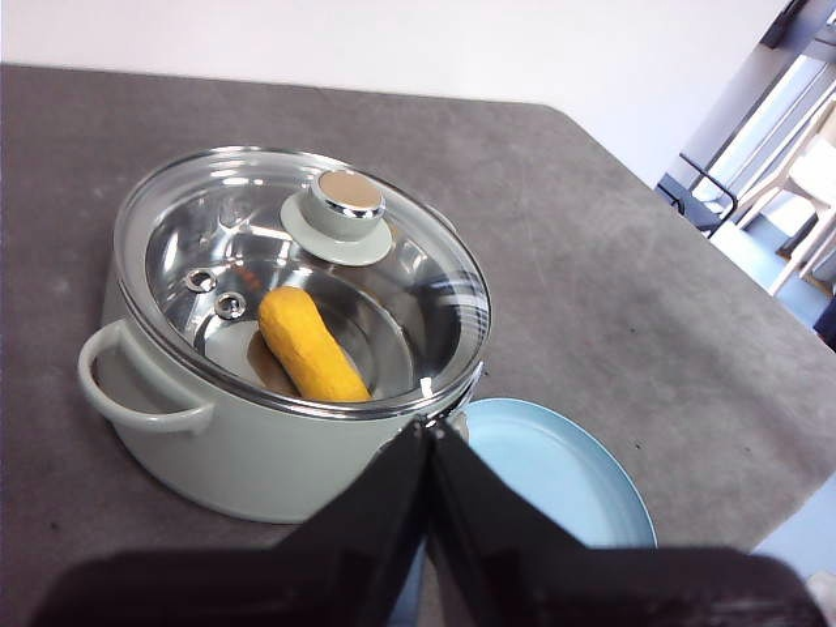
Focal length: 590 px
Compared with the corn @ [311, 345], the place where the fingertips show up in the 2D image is lower.
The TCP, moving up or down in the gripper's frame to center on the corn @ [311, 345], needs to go 3.6 inches down.
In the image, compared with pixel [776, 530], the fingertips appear higher.
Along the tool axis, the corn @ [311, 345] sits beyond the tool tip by 10.2 inches.
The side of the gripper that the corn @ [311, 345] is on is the left.
